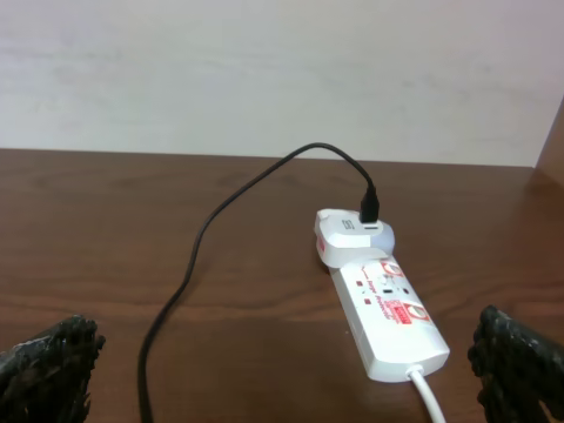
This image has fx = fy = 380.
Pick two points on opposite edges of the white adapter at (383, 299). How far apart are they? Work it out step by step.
True size ≈ 15.1 cm
Opposite edges: (347, 211), (412, 371)
Apparent size = √((412 − 347)² + (371 − 211)²) = 173 px
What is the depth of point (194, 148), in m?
0.614
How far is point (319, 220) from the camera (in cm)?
39.2
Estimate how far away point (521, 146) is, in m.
0.673
